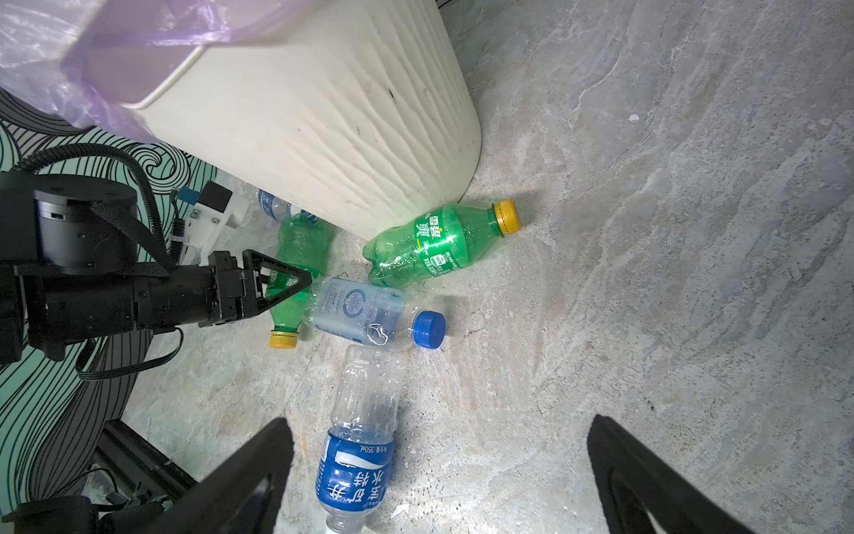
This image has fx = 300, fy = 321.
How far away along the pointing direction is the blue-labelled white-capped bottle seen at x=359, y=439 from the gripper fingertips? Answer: 10.4 cm
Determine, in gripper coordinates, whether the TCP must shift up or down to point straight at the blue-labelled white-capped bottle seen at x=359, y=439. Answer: down
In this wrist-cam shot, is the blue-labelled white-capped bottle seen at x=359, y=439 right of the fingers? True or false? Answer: false
